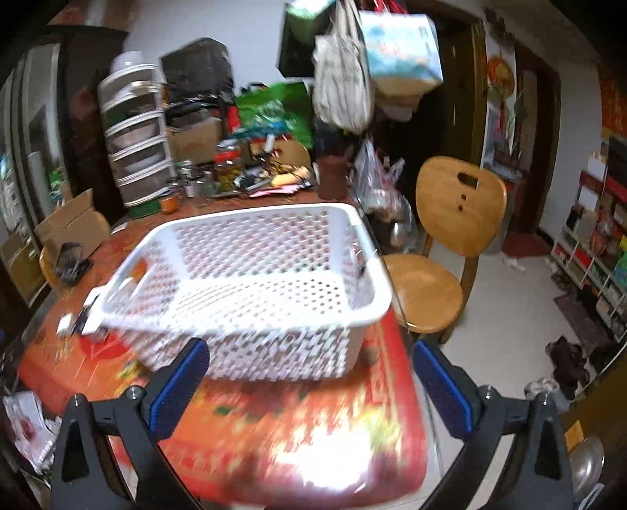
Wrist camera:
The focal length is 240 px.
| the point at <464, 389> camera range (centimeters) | 6.4 |
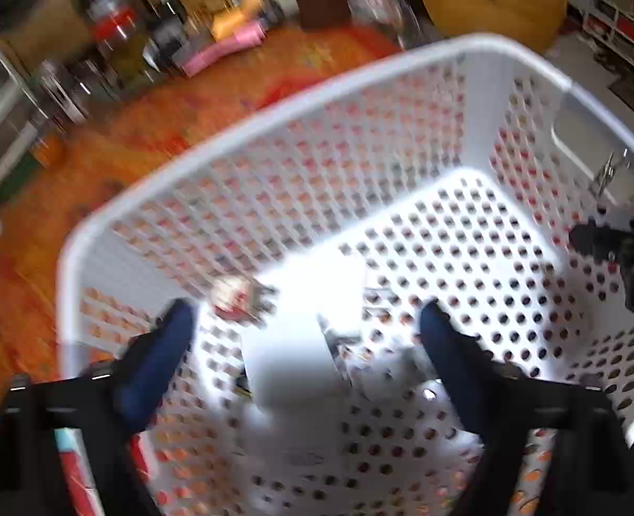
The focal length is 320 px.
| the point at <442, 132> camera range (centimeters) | 21.1 |
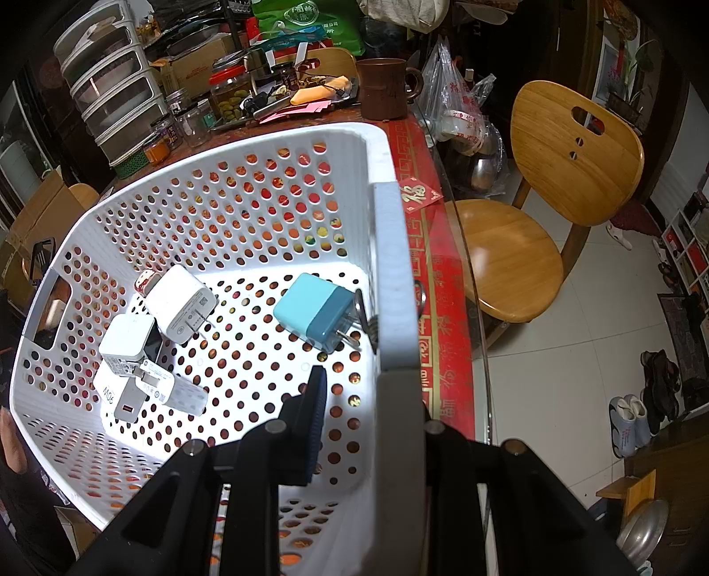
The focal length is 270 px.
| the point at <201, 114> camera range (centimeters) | 44.1 |
